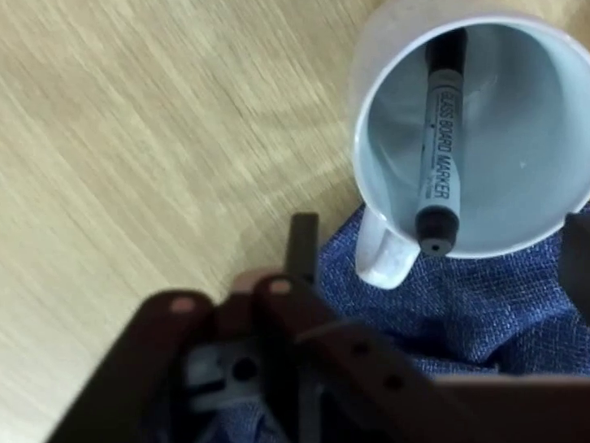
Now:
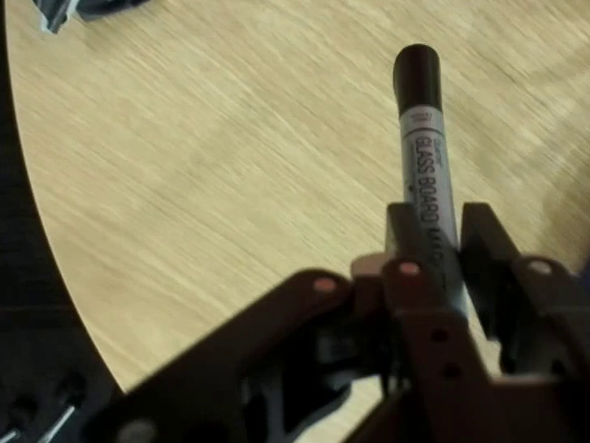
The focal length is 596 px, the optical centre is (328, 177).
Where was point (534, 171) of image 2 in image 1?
[239, 204]
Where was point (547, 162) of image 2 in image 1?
[254, 199]
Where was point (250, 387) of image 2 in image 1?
on the gripper
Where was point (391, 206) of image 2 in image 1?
moved
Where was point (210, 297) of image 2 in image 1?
out of view
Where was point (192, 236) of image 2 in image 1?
out of view
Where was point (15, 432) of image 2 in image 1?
out of view
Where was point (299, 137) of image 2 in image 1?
[9, 93]
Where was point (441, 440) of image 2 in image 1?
on the gripper
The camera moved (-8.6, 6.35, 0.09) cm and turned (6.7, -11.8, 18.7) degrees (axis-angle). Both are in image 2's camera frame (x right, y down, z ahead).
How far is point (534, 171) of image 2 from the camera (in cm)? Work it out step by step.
Match in image 1: (239, 204)
Lens distortion: small
With the camera's turn undone = (239, 204) rotated by (-6.7, 11.8, -18.7) degrees = (385, 281)
Disparity in x = 385 - 534 = -149 px
Pixels from centre = 385 - 328 = 57 px
Depth = (focal length * move right - pixels from centre * move ahead) / disparity = (596 * (-8.6) - 57 * 0.09) / (-149) = (-5125.6 - 5.13) / (-149) = -5130.73 / (-149) = 34.4 cm
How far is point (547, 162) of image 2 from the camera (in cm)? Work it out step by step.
Match in image 1: (254, 199)
Lens distortion: small
With the camera's turn undone = (254, 199) rotated by (-6.7, 11.8, -18.7) degrees = (398, 271)
Disparity in x = 398 - 547 = -149 px
Pixels from centre = 398 - 328 = 70 px
Depth = (focal length * move right - pixels from centre * move ahead) / disparity = (596 * (-8.6) - 70 * 0.09) / (-149) = (-5125.6 - 6.3) / (-149) = -5131.9 / (-149) = 34.4 cm
